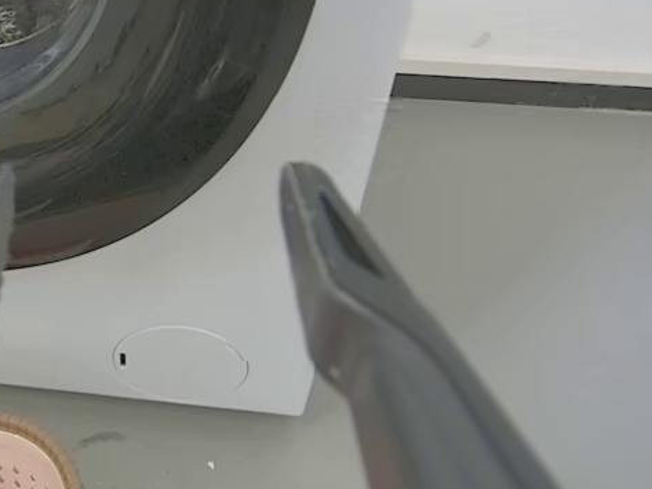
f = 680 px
Which has more distance from the camera: point (x=422, y=226) or point (x=246, y=477)? Answer: Point (x=422, y=226).
depth from camera for point (x=294, y=420) Answer: 0.676 meters.
Measure point (x=294, y=420) to point (x=550, y=364), straight line. Answer: 0.275 meters.
